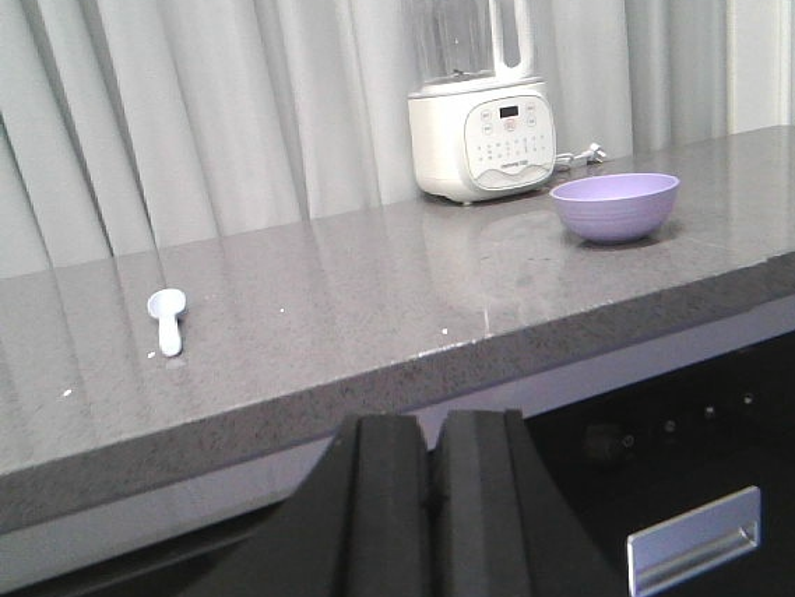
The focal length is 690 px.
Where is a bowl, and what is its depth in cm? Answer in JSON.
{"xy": [607, 209], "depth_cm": 71.0}
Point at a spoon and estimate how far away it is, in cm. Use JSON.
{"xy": [165, 304], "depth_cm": 70.5}
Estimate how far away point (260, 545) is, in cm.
8.2
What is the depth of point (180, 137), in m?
1.046
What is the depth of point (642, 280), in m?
0.636
